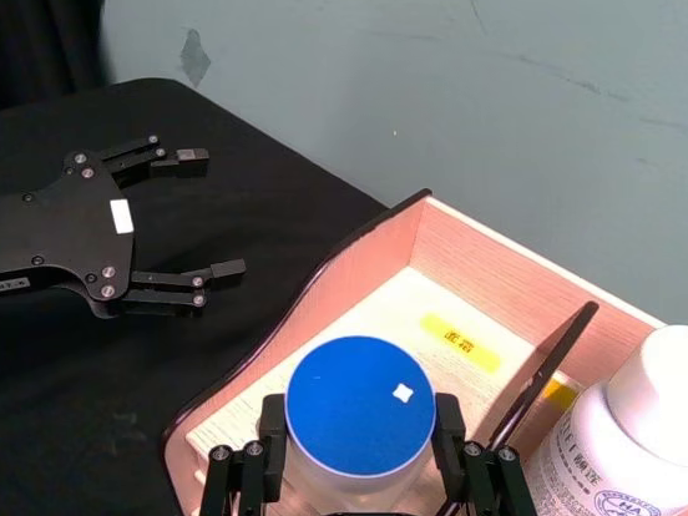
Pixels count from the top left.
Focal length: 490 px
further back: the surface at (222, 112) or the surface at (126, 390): The surface at (222, 112)
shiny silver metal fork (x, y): No shiny silver metal fork in view
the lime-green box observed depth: Not in view
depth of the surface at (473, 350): 27 centimetres
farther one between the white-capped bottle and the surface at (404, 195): The surface at (404, 195)
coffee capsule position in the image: Not in frame
